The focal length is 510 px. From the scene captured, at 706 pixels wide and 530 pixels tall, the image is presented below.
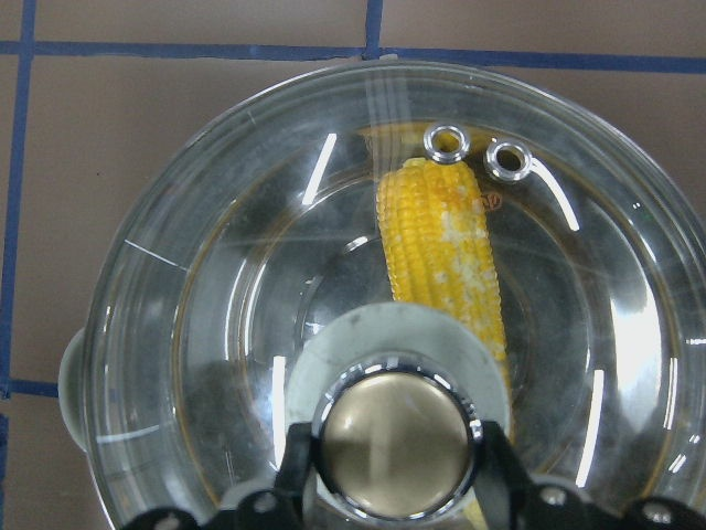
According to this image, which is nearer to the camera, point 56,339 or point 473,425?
point 473,425

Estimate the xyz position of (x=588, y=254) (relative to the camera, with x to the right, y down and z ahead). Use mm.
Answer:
(102, -3, 228)

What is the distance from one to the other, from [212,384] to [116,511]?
6.1 cm

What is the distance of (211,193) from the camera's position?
0.206m

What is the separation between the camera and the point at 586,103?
1.039ft

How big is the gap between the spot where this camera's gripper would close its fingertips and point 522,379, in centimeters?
13.1

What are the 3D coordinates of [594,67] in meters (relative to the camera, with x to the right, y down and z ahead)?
(0.146, -0.120, 0.316)

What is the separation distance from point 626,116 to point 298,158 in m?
0.220

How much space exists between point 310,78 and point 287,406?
0.396ft

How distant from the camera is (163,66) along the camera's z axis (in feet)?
1.133

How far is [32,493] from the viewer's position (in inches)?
13.96

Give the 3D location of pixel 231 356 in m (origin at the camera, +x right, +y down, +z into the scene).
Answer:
(-0.062, 0.045, 0.245)

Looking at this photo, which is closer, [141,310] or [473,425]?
[473,425]

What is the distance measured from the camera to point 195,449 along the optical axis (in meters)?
0.220

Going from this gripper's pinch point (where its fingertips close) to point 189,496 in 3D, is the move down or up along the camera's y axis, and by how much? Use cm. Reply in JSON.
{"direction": "down", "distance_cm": 3.8}

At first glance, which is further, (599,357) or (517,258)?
(517,258)

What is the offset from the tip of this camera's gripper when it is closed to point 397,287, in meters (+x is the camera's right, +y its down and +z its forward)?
(0.007, -0.048, 0.084)

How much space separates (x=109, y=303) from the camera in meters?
0.198

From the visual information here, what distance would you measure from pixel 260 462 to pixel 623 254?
0.612 feet

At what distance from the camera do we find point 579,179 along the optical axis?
0.199 m

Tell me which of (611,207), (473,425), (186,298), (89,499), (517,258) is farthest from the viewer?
(89,499)

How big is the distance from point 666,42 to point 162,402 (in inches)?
13.70

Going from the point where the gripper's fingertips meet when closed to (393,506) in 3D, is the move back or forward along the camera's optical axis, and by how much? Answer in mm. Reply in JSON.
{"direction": "back", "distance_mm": 25}

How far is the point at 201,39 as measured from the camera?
343mm

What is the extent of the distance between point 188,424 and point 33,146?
0.836 ft

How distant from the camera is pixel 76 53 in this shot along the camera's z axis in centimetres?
35.2

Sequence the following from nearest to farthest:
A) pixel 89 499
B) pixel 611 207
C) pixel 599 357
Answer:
1. pixel 611 207
2. pixel 599 357
3. pixel 89 499
